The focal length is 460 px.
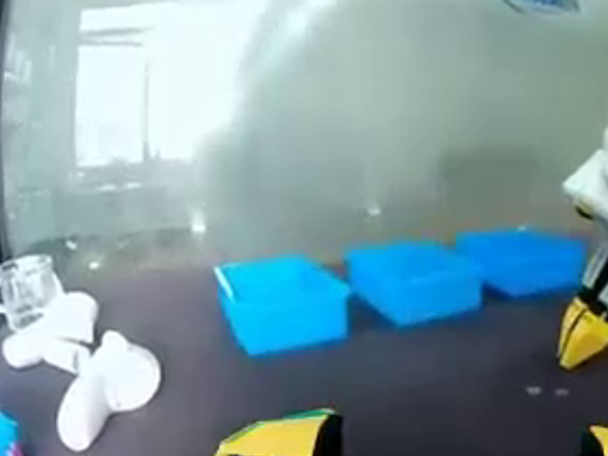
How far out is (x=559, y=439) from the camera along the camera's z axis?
257 mm

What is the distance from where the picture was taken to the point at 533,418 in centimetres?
29.1

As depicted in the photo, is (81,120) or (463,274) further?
(81,120)

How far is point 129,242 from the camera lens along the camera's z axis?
71.7cm

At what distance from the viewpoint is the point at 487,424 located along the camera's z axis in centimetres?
29.7

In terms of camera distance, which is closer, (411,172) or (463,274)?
(463,274)

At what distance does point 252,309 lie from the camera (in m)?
0.461

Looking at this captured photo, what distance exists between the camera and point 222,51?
0.700 m

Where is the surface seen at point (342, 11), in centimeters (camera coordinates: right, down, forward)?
(4.3, -36.2, 72.4)

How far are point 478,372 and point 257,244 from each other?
461mm

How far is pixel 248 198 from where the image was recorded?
74.8 centimetres

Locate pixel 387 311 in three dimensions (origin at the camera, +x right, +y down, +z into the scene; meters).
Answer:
(0.096, 0.098, 0.529)

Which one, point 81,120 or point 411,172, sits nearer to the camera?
point 81,120

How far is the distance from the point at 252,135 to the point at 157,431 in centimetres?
49.8

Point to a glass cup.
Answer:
(18,292)

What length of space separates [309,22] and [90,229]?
0.483m

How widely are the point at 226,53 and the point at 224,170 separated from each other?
18.5 centimetres

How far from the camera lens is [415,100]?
778 mm
